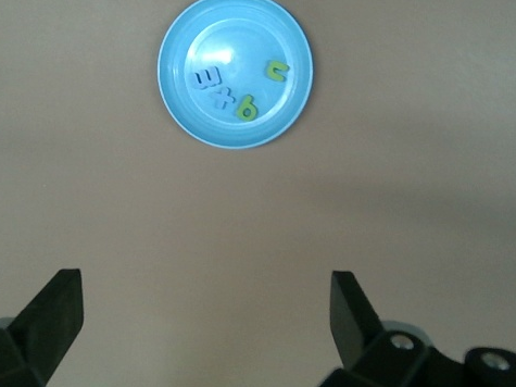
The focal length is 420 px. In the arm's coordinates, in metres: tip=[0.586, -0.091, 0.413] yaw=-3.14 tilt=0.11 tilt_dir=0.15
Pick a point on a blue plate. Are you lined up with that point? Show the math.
Blue plate: at (235, 67)
Spot straight below the gripper: (258, 148)
Gap right in the picture ≈ -0.028 m
Gap up in the picture ≈ 0.109 m
Picture right, in the arm's axes = (cos(yaw), sin(yaw)) = (cos(-3.14), sin(-3.14)) = (-1.000, -0.002)
Picture up, in the arm's axes = (-sin(yaw), cos(yaw)) = (0.002, -1.000)
Move = gap right × picture right + gap up × picture up = -0.028 × (-1.000, -0.002) + 0.109 × (0.002, -1.000) = (0.028, -0.109) m
Goal = tip + move = (0.586, -0.091) + (0.028, -0.109) = (0.614, -0.200) m
Distance to move = √(0.028² + (-0.109)²) = 0.113 m
Lined up (within 0.02 m)? 0.113 ≥ 0.02, so no
